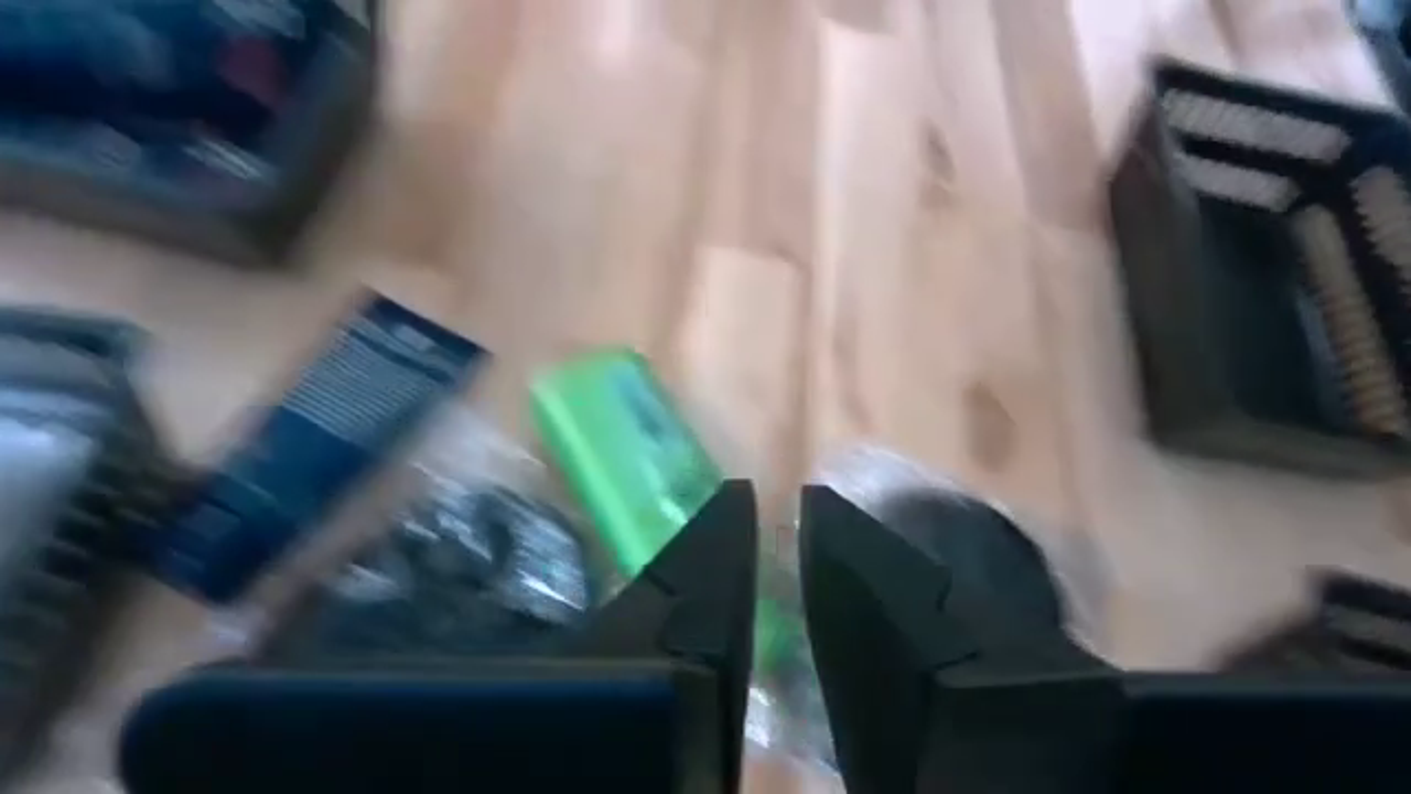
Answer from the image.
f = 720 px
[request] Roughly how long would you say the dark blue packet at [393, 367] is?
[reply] about 0.099 meters
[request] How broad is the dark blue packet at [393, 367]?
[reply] about 0.030 meters
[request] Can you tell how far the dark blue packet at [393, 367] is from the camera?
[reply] about 0.217 meters
